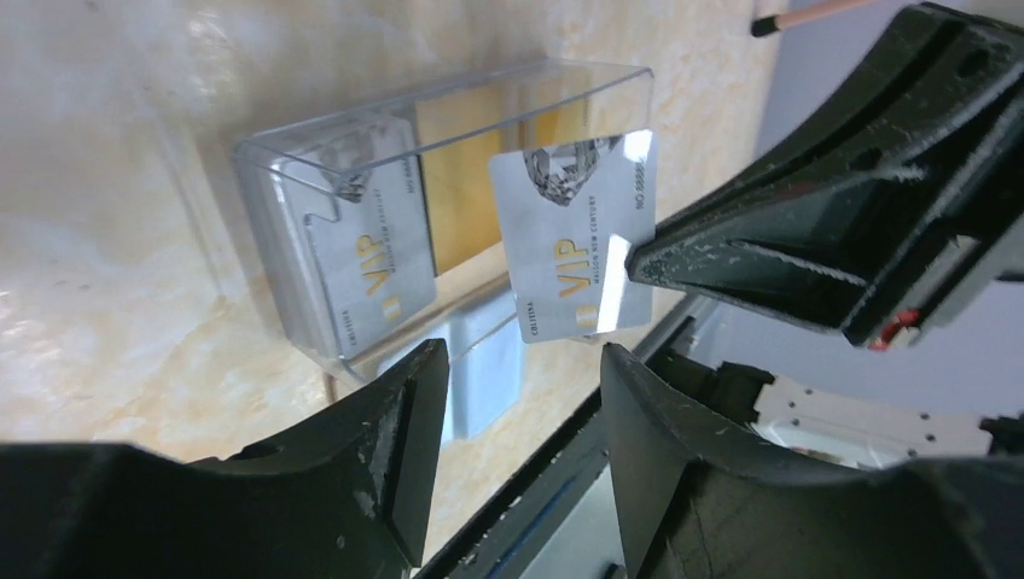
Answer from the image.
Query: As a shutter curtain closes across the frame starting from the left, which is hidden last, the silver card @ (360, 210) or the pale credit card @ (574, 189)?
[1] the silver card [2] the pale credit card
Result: [2] the pale credit card
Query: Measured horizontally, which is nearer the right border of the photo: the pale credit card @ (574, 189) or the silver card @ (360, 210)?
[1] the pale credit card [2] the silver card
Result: [1] the pale credit card
